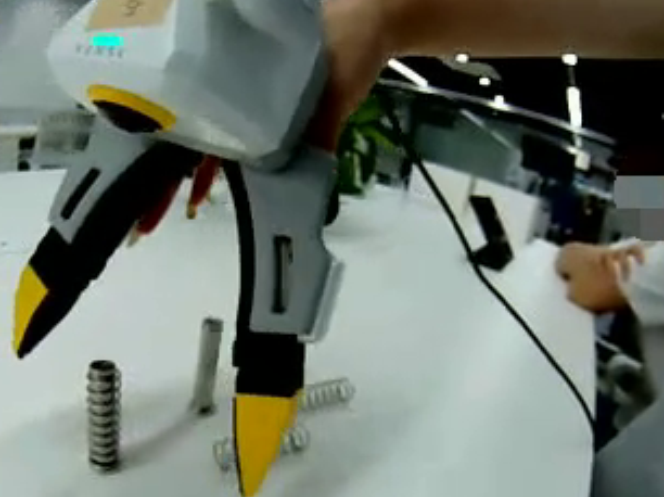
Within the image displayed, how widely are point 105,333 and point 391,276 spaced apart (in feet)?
1.347

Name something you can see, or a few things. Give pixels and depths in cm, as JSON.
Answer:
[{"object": "bare pin", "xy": [205, 361], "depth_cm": 24.5}, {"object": "sprung pin", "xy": [100, 417], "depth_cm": 17.7}]

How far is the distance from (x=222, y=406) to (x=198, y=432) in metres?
0.030

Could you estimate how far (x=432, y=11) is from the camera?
20.9 cm

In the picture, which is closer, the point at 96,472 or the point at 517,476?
the point at 96,472

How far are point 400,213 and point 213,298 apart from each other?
3.072ft

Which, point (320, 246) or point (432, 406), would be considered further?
point (432, 406)

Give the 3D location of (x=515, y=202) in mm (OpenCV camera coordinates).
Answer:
(621, -170, 1469)

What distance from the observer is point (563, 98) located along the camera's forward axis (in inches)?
213.65

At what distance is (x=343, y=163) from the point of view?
2.525 feet

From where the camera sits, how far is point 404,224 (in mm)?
1130

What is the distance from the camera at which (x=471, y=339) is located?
1.585 ft

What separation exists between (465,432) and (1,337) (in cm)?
34.5

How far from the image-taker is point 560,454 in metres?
0.298

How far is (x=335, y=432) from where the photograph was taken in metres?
0.268

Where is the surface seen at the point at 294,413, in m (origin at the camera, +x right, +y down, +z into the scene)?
(-0.013, 0.060, 0.161)

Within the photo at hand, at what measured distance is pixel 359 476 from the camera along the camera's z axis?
0.232 metres

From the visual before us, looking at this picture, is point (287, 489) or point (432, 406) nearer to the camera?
point (287, 489)
